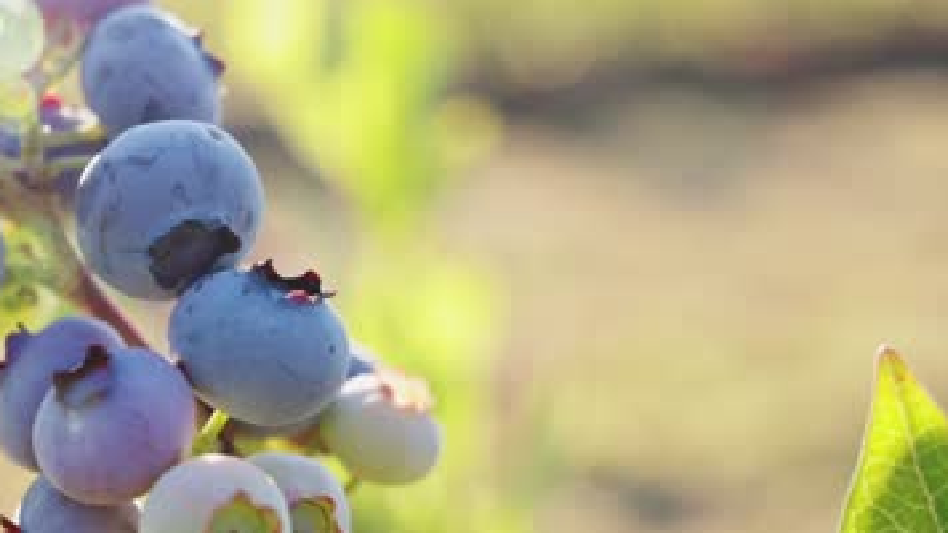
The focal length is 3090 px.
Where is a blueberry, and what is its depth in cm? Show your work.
Pixel: (166, 206)
Edge pixels: (83, 257), (248, 158)
Size in pixels = sqrt((248 - 83)**2 + (257 - 158)**2) = 192 px
True size ~ 1.6 cm
Distance from the camera = focal length * true size / size in pixels = 3090 * 1.6 / 192 = 25.8 cm
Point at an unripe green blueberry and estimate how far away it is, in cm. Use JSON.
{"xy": [307, 529], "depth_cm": 25.3}
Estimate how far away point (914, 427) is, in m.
0.25
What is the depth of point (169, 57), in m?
0.28
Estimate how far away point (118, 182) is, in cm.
25.8
